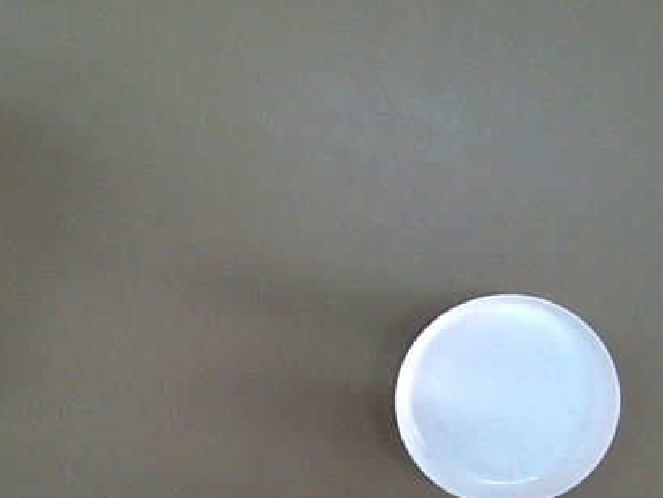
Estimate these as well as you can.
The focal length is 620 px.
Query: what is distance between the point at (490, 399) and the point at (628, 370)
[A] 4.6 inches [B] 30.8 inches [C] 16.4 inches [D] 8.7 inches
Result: [A] 4.6 inches
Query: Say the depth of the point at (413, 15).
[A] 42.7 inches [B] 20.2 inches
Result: [B] 20.2 inches
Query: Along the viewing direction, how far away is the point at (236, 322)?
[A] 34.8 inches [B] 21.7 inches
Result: [B] 21.7 inches
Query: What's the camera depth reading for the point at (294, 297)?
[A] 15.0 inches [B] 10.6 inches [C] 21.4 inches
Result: [C] 21.4 inches
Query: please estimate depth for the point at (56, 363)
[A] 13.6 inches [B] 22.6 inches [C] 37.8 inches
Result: [B] 22.6 inches
